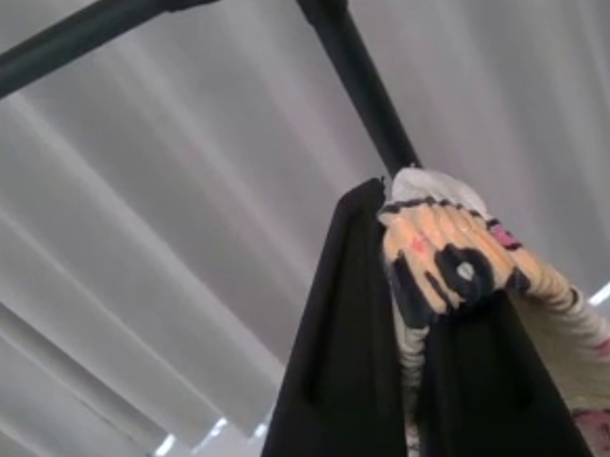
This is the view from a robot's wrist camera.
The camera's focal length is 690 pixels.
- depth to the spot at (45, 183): 113 cm
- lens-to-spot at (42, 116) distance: 105 cm
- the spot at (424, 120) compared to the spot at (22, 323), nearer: The spot at (424, 120)
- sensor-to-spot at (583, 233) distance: 124 cm
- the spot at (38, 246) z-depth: 121 cm
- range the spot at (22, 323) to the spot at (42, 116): 50 cm
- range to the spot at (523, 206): 119 cm
